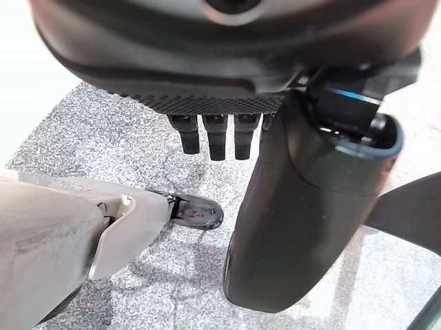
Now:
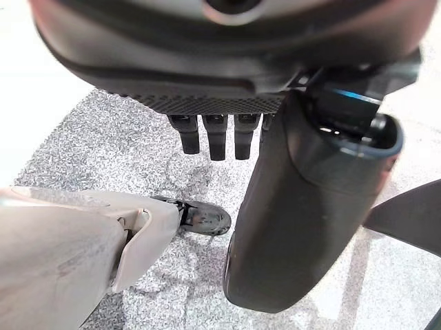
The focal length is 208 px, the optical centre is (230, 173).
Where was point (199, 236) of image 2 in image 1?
[191, 230]
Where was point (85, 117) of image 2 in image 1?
[74, 108]
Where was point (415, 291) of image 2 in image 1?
[407, 286]
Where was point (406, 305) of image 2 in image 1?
[398, 301]
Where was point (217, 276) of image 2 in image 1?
[208, 271]
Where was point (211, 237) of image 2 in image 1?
[203, 231]
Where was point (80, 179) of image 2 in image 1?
[69, 171]
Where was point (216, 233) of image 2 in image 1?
[207, 227]
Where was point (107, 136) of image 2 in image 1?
[97, 127]
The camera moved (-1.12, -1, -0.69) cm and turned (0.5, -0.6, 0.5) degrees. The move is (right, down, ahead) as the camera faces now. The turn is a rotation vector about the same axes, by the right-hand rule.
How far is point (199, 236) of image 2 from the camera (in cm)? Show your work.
In image 1: (191, 230)
Lens distortion: small
Corrected for the turn = (191, 230) rotated by (-0.5, 0.6, -0.5) degrees = (194, 232)
Shift in x = 194 - 199 = -5 px, too small to triangulate
Depth ≈ 45.7 cm
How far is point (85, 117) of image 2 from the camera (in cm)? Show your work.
In image 1: (74, 108)
Lens distortion: small
Corrected for the turn = (74, 108) rotated by (-0.5, 0.6, -0.5) degrees = (77, 112)
Shift in x = 77 - 85 = -8 px, too small to triangulate
Depth ≈ 47.2 cm
